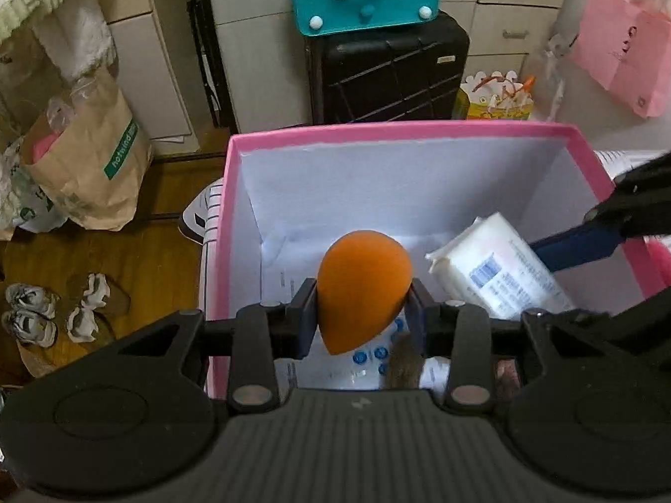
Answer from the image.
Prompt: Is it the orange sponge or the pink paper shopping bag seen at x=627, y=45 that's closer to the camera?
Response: The orange sponge

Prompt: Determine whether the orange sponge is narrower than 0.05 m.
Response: Yep

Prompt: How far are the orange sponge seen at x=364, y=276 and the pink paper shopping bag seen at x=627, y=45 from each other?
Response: 0.985 m

